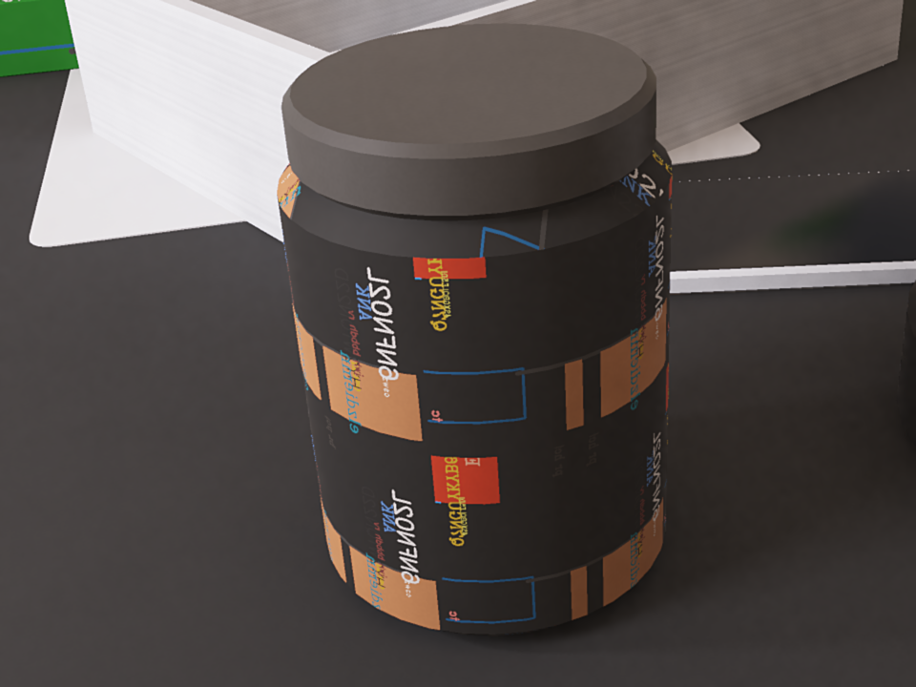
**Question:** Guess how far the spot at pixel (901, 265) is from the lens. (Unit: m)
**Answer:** 0.415

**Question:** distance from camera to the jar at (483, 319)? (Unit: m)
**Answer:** 0.246

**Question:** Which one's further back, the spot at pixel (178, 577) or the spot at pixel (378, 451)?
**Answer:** spot at pixel (178, 577)

